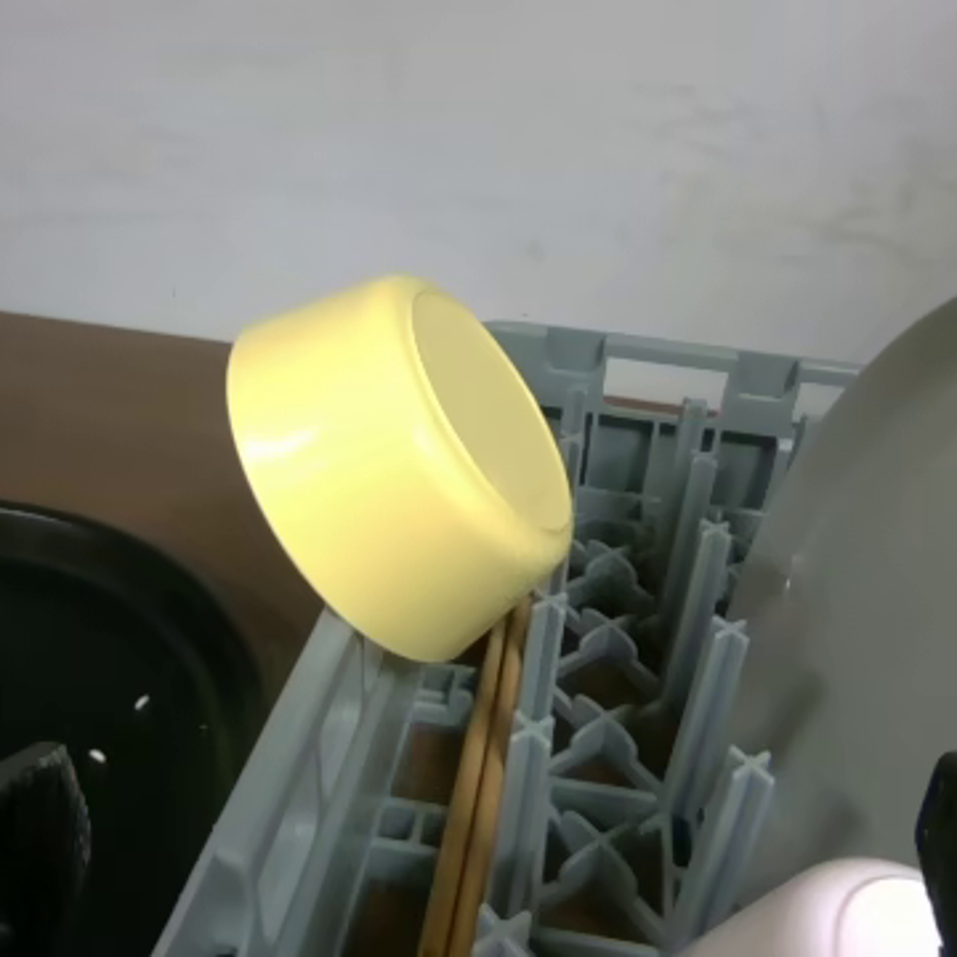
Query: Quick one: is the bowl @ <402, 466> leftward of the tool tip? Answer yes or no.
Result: Yes
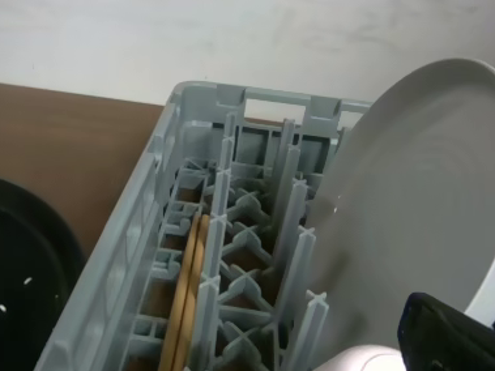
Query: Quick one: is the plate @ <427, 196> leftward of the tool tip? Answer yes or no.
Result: No
